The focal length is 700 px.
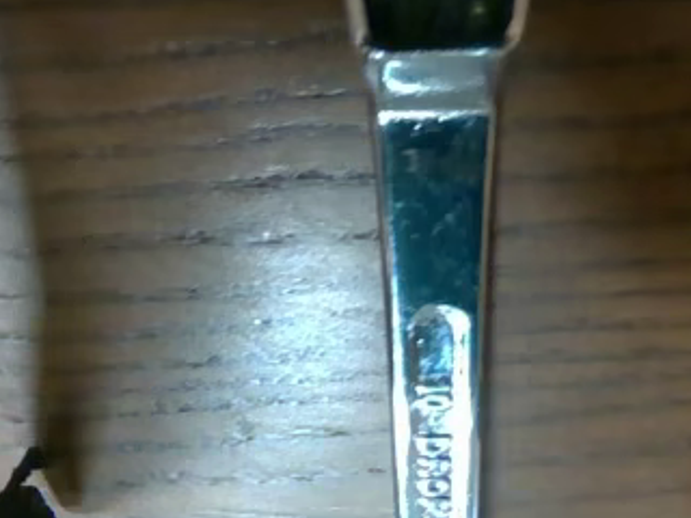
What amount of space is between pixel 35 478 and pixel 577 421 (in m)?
0.07

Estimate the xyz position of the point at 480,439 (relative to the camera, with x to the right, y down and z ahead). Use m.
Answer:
(0.016, 0.021, 0.082)

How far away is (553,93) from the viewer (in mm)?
64

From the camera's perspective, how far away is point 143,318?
83 millimetres

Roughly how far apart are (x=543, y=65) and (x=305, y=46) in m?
0.02

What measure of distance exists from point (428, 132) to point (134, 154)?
1.16 inches

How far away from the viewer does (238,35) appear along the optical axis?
6.4cm

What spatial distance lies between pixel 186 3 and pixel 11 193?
0.095 feet

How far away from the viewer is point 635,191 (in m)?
0.07

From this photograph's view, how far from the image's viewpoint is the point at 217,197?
0.239 feet

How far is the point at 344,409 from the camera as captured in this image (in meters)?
0.09

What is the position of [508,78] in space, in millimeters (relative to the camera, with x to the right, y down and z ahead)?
(15, -16, 63)

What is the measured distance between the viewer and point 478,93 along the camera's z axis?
6.2cm

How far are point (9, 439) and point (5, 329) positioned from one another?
20 millimetres

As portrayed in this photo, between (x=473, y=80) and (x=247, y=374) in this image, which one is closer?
(x=473, y=80)

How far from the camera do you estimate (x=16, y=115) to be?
70mm

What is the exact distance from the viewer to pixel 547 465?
0.09 metres

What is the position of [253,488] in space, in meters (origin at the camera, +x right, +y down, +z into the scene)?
(-0.013, 0.032, 0.098)

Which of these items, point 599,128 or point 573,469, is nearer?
point 599,128
